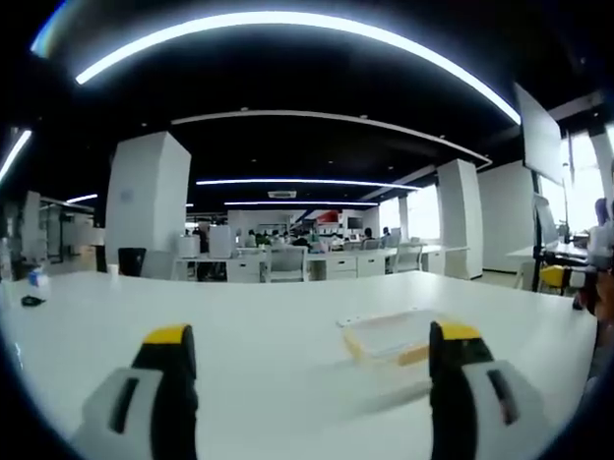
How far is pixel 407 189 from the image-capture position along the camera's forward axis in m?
5.72

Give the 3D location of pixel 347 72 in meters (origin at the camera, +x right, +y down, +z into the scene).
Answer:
(0.474, -1.862, 1.885)

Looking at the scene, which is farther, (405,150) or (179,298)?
(405,150)

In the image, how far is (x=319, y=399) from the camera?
8.88 inches

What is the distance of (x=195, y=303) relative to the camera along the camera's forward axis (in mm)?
658

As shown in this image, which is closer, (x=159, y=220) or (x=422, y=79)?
(x=422, y=79)

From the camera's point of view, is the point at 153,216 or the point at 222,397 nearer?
the point at 222,397

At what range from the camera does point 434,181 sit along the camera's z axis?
4.99 metres

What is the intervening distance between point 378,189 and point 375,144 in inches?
90.33

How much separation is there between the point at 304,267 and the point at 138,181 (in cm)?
268.2

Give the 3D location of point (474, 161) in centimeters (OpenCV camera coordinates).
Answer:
(423.7, -174.3, 374.2)

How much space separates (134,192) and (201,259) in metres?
1.50

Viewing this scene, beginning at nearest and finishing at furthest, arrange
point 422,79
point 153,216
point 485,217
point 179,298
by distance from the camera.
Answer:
point 179,298 < point 422,79 < point 153,216 < point 485,217

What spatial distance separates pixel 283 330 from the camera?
19.07 inches

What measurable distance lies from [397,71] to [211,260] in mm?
3234

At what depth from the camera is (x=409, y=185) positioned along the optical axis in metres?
5.56

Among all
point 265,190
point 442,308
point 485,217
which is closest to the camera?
point 442,308

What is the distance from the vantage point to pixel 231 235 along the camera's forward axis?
2.49m

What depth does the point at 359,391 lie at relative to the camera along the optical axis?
9.28 inches

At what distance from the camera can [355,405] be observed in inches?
8.06

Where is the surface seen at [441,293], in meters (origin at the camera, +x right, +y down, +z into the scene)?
(0.541, 0.256, 0.680)

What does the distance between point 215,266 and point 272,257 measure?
273.2 centimetres

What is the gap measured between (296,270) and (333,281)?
132.0cm
